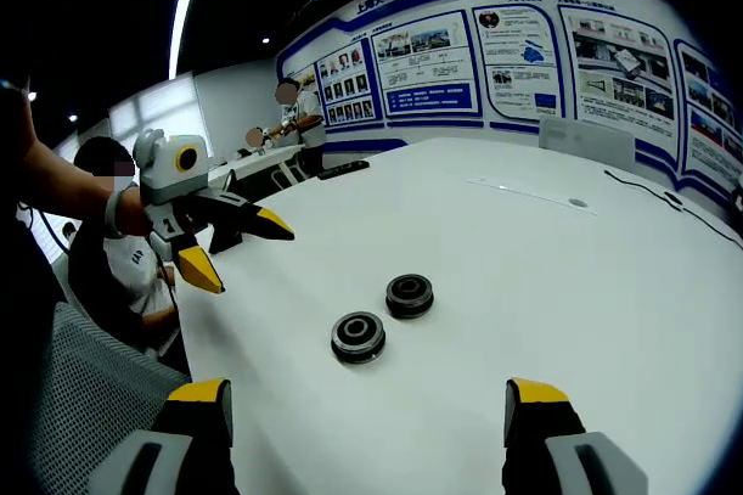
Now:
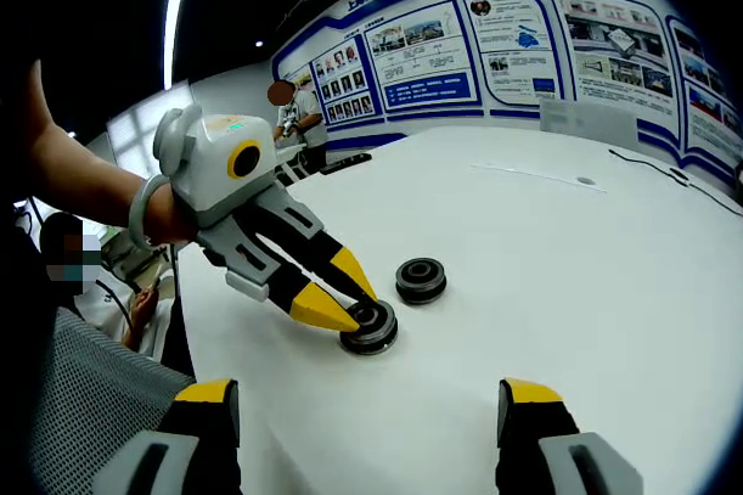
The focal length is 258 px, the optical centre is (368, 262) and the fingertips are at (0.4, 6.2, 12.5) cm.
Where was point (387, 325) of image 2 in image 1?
[376, 338]
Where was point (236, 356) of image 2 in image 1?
[230, 357]
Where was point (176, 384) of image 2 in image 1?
[173, 382]
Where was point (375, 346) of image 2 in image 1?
[363, 356]
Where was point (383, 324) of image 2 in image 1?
[372, 336]
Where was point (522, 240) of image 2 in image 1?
[510, 260]
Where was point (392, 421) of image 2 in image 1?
[378, 426]
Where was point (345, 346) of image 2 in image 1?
[336, 354]
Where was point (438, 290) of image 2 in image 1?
[426, 305]
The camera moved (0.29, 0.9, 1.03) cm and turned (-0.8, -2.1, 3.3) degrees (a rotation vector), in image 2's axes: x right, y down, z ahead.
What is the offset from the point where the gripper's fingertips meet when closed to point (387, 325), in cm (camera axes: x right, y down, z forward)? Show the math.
Match in image 1: (376, 338)
Lens distortion: small
Corrected for the turn = (376, 338) rotated by (0.8, 2.1, -3.3) degrees = (390, 333)
Parallax in y = 333 − 325 = 8 px, too small to triangulate
Depth by eye ≈ 17.3 cm
Right of the camera ≈ 1.3 cm
Down from the camera ≈ 4.4 cm
Offset = (right, down, depth) − fingertips = (1.3, 4.4, 17.3) − (0.4, 6.2, 12.5) = (0.9, -1.8, 4.8) cm
Would the fingertips close on that exact spot? no
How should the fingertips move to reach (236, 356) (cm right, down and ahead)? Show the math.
Match in image 1: (230, 357)
Lens distortion: too large to triangulate
Depth by eye ≈ 19.9 cm
Right of the camera ≈ -11.9 cm
Down from the camera ≈ 8.5 cm
Offset = (right, down, depth) − fingertips = (-11.9, 8.5, 19.9) − (0.4, 6.2, 12.5) = (-12.3, 2.3, 7.4) cm
Would the fingertips close on that exact spot? no
